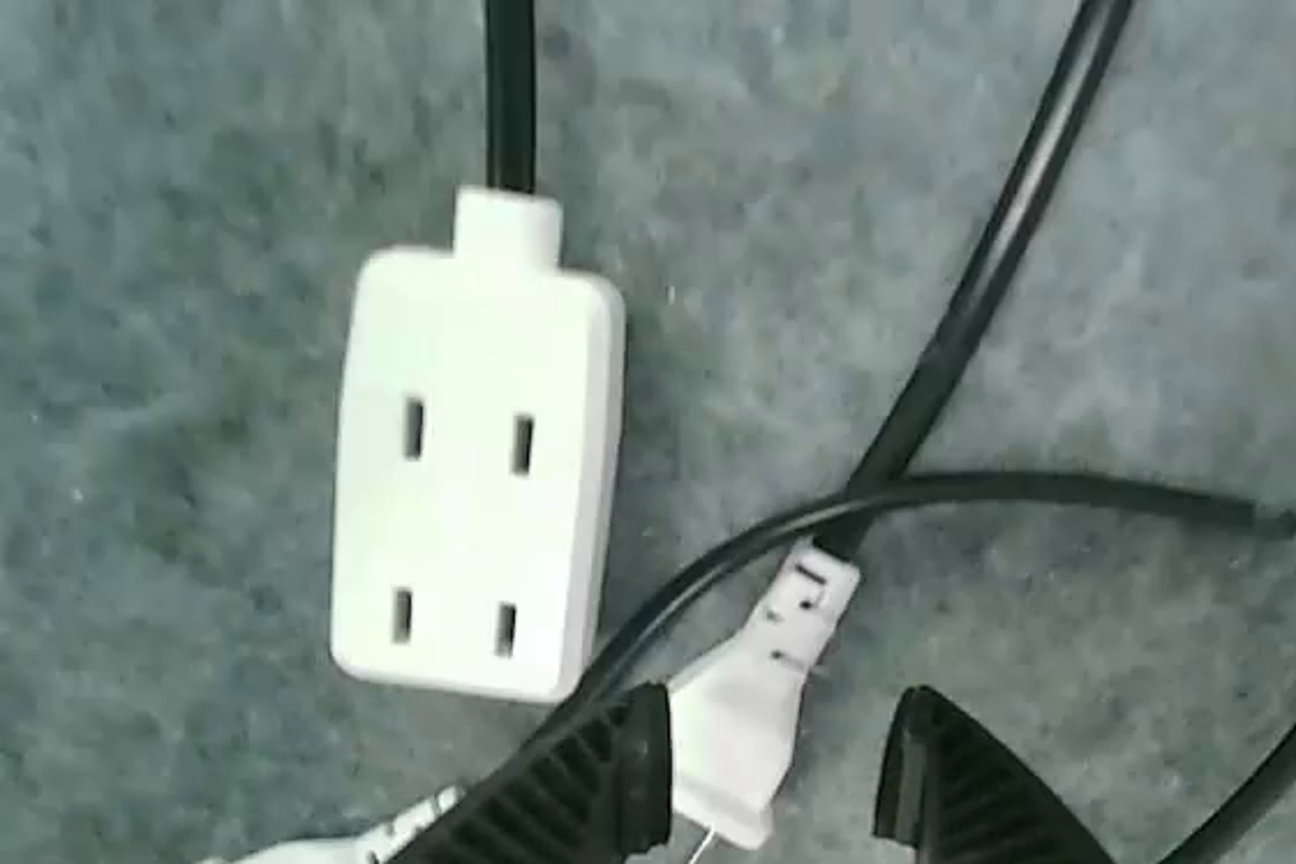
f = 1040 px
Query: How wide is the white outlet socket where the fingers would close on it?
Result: 3.1 centimeters.
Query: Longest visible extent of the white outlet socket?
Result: 5.7 centimeters.
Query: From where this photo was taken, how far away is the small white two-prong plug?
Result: 13.6 centimeters.
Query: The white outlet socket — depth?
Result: 12.0 centimeters.
